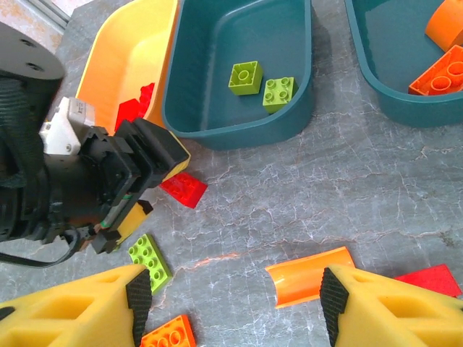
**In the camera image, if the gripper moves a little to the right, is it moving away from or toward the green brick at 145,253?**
Away from

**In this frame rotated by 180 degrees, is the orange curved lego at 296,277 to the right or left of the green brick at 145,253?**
Left

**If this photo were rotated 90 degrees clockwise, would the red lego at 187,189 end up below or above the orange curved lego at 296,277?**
Above

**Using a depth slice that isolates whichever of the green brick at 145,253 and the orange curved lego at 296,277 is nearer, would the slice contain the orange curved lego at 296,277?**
Yes

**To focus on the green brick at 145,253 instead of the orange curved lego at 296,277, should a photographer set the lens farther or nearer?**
Farther

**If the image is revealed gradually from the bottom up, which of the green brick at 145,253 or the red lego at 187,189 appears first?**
The green brick

